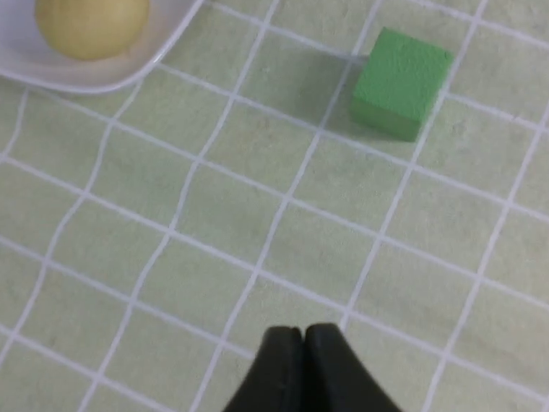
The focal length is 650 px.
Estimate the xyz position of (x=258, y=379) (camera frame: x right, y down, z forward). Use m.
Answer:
(-0.002, 0.025, 0.094)

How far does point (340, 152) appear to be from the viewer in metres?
0.327

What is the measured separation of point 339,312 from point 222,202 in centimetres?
7.9

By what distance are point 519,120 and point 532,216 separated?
0.048m

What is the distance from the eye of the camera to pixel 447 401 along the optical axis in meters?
0.300

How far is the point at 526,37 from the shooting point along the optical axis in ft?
1.069

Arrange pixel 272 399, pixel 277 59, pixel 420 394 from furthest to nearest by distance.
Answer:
pixel 277 59, pixel 420 394, pixel 272 399

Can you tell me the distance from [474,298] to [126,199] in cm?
17.7

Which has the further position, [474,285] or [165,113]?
[165,113]

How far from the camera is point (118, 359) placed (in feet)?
1.049

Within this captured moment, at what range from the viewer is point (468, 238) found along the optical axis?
31.3 centimetres

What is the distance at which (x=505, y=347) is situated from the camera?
0.991 feet

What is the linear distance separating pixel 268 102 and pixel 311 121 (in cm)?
2.5

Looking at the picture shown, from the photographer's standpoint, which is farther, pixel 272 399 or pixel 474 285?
pixel 474 285

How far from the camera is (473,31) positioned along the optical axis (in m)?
0.329

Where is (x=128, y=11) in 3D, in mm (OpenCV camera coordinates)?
(-69, -92, 312)

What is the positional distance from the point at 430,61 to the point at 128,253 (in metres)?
0.172

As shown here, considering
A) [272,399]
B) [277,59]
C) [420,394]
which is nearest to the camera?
[272,399]

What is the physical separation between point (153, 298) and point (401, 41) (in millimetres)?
169

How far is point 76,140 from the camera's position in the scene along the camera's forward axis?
0.342 m

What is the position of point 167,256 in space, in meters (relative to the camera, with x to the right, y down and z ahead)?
(-0.054, 0.025, 0.327)

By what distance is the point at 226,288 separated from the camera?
1.051ft
